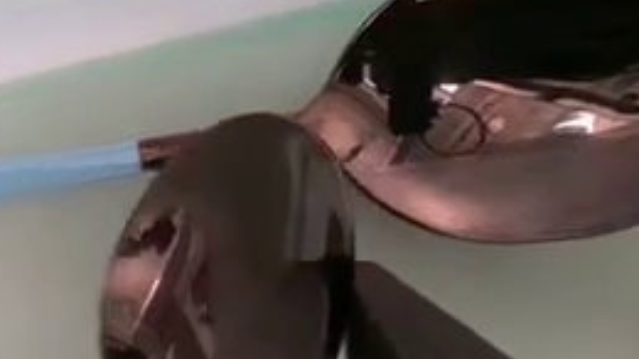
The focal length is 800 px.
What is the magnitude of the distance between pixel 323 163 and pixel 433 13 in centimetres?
2.5

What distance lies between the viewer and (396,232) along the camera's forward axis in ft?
0.414

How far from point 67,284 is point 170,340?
0.036 meters

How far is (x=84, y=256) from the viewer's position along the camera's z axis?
13.3 centimetres

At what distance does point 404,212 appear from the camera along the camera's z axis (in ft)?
0.366

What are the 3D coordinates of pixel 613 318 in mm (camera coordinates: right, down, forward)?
(44, 21, 123)

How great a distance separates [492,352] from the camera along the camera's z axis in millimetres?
80

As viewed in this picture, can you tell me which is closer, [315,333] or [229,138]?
[315,333]

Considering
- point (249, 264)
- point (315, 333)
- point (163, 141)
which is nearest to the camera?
point (315, 333)

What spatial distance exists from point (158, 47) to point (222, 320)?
0.168 ft

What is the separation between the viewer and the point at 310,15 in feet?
0.419

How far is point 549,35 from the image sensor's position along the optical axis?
0.353 ft

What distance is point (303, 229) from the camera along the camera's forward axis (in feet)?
0.343

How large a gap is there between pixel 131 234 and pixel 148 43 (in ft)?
0.108

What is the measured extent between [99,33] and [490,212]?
0.231 ft

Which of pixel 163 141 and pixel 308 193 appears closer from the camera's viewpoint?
pixel 308 193

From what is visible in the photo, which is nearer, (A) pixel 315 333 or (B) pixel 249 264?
(A) pixel 315 333

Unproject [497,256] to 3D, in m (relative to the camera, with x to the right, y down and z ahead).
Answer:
(0.027, 0.012, 0.125)

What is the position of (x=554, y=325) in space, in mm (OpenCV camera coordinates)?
(35, 22, 124)

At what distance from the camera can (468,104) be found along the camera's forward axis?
10.9 centimetres

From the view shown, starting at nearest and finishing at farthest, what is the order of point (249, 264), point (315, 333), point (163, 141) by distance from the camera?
point (315, 333)
point (249, 264)
point (163, 141)

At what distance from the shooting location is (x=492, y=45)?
0.109 m
